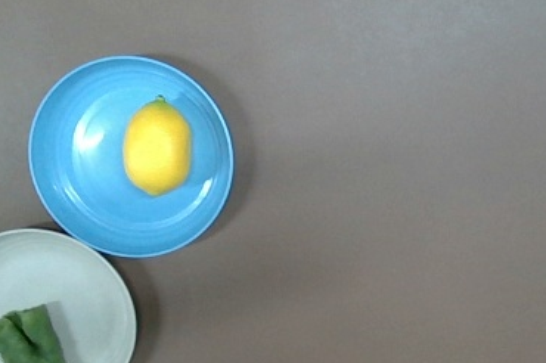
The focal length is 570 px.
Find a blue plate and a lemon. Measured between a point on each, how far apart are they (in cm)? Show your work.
Blue plate: pixel (84, 186), depth ≈ 57.4 cm
Lemon: pixel (157, 146), depth ≈ 51.5 cm
Offset in the image plane ≈ 10.1 cm
Depth offset = 57.4 - 51.5 = 5.9 cm
Straight-line distance = sqrt(offset in the image plane^2 + depth offset^2) = sqrt(10.1^2 + 5.9^2) = 11.7 cm
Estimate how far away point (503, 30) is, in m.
0.564
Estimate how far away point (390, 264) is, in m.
0.602
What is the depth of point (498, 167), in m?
0.587
